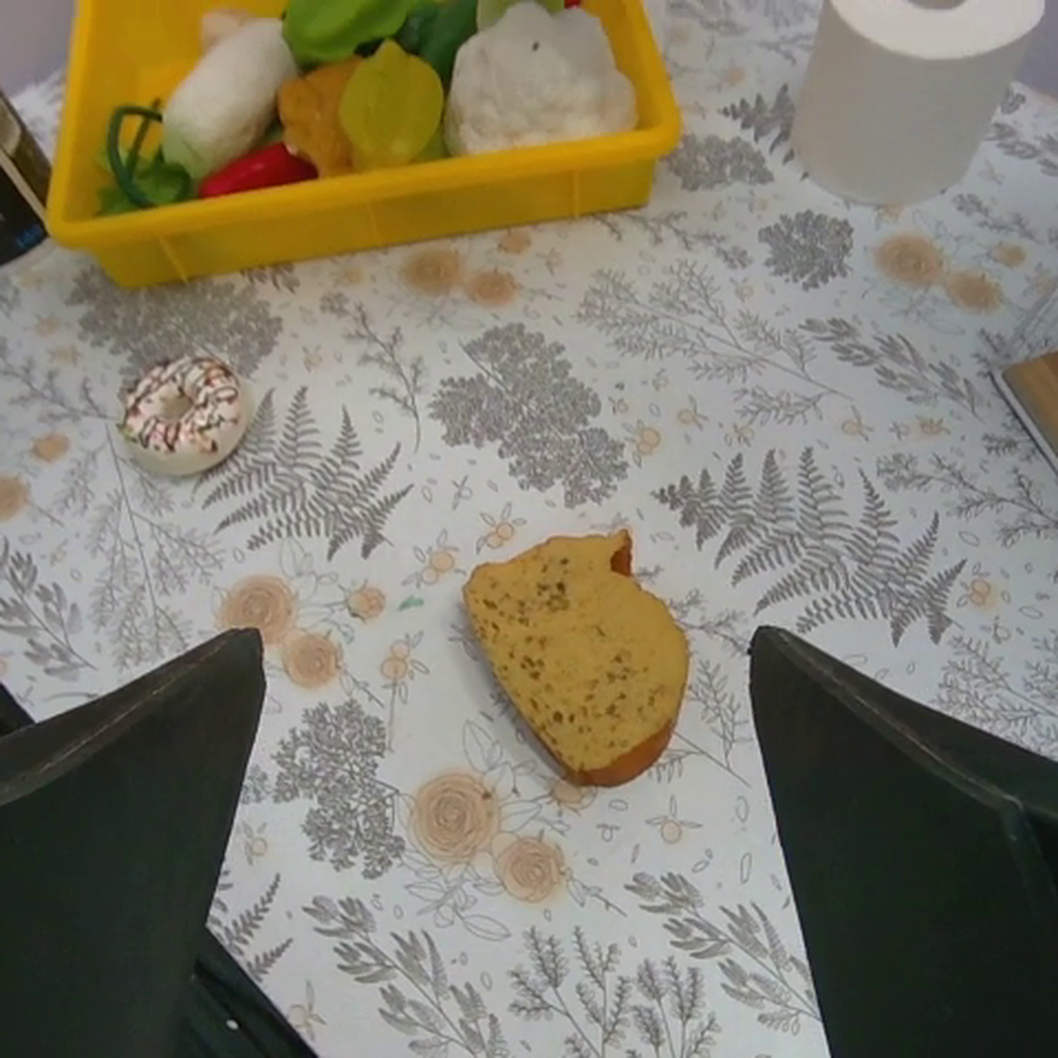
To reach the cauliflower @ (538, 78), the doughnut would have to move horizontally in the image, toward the right.
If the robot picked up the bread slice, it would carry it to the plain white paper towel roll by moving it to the right in the frame.
